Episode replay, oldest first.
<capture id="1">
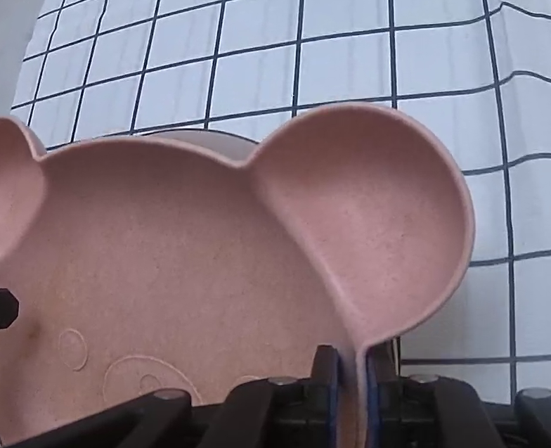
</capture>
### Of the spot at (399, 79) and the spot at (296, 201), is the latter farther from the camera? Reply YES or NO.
NO

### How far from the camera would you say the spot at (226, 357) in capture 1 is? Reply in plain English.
The spot at (226, 357) in capture 1 lies at roughly 17.3 cm from the camera.

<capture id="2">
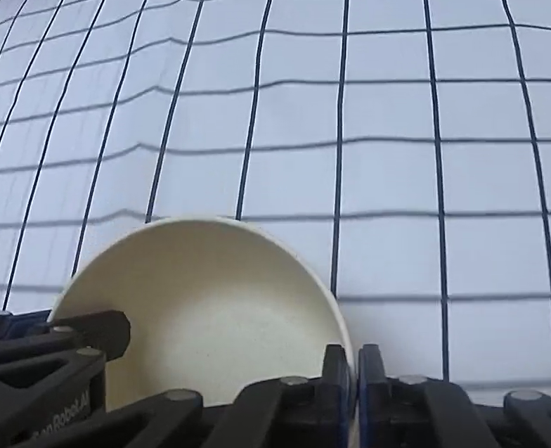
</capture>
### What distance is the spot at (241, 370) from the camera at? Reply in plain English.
The distance between the lens and the spot at (241, 370) is 18.5 cm.

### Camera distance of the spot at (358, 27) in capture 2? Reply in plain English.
The camera is separated from the spot at (358, 27) in capture 2 by 27.8 cm.

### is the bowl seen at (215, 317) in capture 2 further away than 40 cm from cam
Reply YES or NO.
NO

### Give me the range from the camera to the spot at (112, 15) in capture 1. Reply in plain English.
In camera coordinates, the spot at (112, 15) in capture 1 has a depth of 31.4 cm.

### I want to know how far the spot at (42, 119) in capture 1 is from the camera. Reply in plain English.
The distance between the lens and the spot at (42, 119) in capture 1 is 31.3 cm.

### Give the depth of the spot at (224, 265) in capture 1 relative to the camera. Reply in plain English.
From the lens, the spot at (224, 265) in capture 1 is about 17.1 cm away.

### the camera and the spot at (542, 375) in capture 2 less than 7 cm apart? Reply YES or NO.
NO

